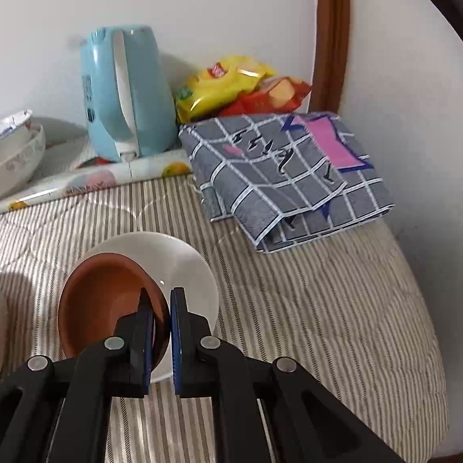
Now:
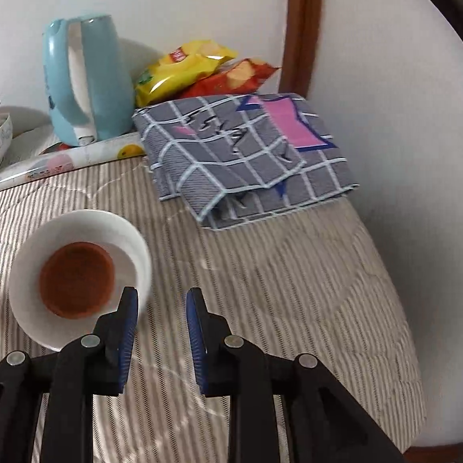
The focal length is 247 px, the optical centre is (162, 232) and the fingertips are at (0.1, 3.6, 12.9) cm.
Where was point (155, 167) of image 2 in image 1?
[204, 187]
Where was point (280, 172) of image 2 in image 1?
[324, 194]
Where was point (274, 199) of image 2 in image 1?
[319, 220]
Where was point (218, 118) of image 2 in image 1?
[264, 138]
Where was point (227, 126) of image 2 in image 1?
[273, 146]
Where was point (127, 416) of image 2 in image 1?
[182, 442]
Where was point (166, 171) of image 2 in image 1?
[218, 192]
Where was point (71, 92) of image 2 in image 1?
[117, 105]
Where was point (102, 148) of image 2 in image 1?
[146, 164]
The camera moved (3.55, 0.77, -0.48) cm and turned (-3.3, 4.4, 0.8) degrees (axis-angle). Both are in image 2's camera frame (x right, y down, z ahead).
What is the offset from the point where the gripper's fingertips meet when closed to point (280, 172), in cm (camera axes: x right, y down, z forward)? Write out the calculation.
Same point in image 1: (324, 194)
Lens distortion: too large to triangulate
Depth ~ 26.8 cm
Right of the camera ~ 14.2 cm
Down from the camera ~ -7.2 cm
From the fingertips = (right, down, depth) - fingertips = (14.2, -7.2, 26.8) - (0.1, 3.6, 12.9) = (14.1, -10.8, 13.9) cm
If I closed now, would that point be between the fingertips? no
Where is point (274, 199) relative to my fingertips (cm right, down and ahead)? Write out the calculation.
Same point in image 1: (319, 220)
Lens distortion: too large to triangulate
Depth ~ 27.4 cm
Right of the camera ~ 13.4 cm
Down from the camera ~ -4.0 cm
From the fingertips = (right, down, depth) - fingertips = (13.4, -4.0, 27.4) - (0.1, 3.6, 12.9) = (13.3, -7.6, 14.5) cm
If I closed now, would that point be between the fingertips? no
